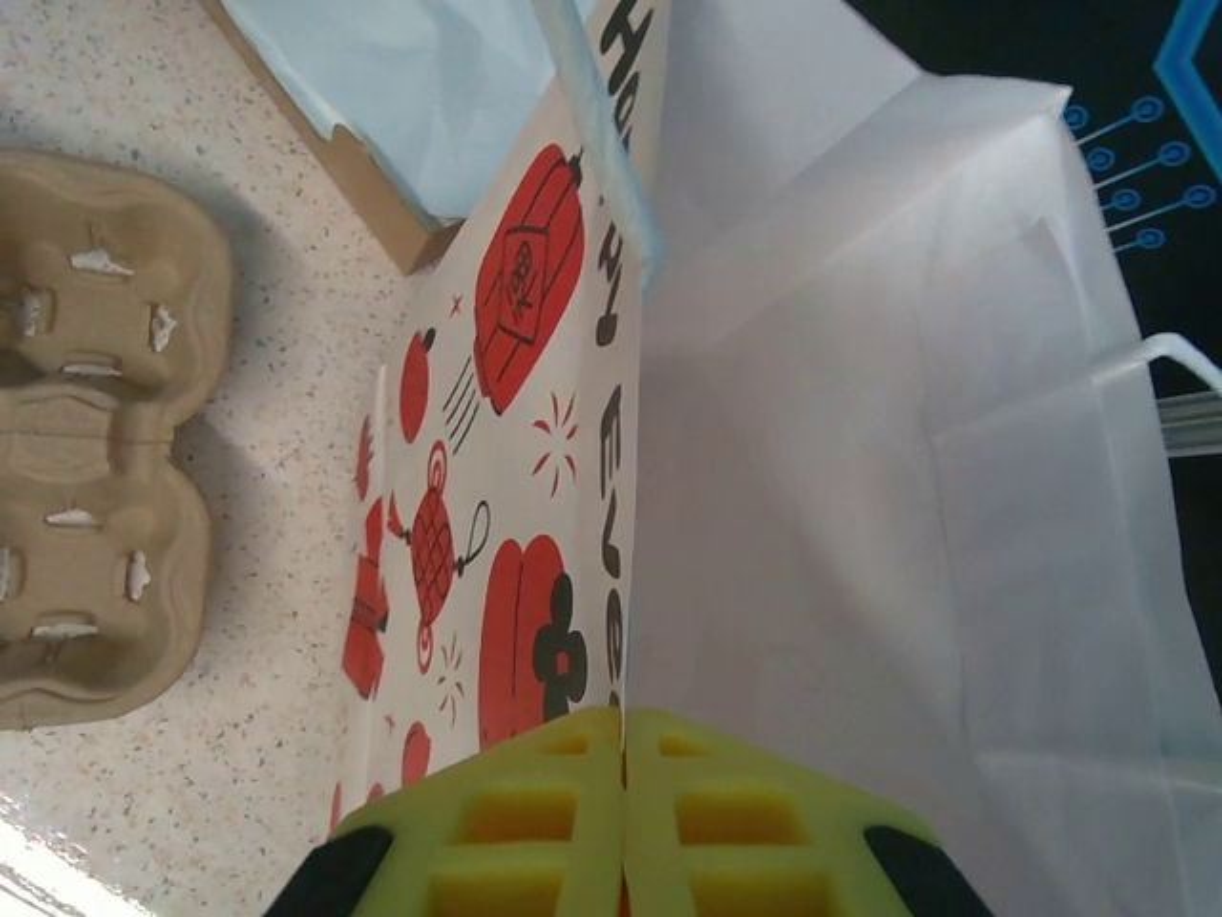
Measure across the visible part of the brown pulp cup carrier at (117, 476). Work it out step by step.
Real size ≈ 21.0 cm
Edge pixels: (117, 169), (117, 715)
Size in the image = 715 − 169 = 546 px
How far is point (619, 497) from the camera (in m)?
0.104
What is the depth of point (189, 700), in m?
0.323
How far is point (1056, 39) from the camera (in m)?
0.488
